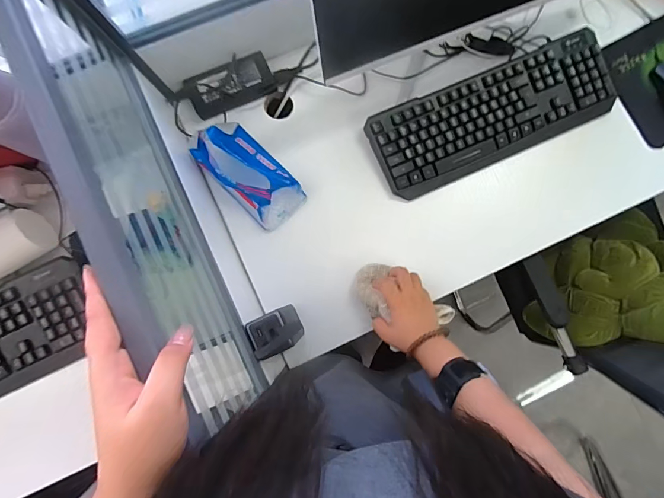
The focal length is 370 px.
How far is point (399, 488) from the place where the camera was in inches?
8.68

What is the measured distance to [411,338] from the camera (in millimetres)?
526

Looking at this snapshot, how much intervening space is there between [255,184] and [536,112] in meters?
0.489

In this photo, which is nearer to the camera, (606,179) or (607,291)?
(606,179)

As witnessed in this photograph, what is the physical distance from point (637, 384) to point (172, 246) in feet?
2.621

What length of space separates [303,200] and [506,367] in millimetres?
1166

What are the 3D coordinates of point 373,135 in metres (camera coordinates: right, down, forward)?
(0.070, -0.187, 0.607)

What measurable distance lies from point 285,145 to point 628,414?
5.917 feet

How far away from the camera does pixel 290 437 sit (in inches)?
10.22

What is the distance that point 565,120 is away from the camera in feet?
2.001

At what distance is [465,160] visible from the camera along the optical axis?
0.613 metres

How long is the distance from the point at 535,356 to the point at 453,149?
41.58 inches

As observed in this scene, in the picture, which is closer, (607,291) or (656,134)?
(656,134)

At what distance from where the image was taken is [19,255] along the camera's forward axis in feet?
2.067

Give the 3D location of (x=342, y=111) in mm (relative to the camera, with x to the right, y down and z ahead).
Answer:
(21, -240, 650)

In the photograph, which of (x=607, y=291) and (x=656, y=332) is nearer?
(x=656, y=332)

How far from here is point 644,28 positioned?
633 mm

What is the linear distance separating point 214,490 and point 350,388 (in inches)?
9.34

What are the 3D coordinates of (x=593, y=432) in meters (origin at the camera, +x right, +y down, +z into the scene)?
(1.032, 0.724, 1.370)

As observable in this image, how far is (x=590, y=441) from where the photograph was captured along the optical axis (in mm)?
1254

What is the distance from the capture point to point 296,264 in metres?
0.631
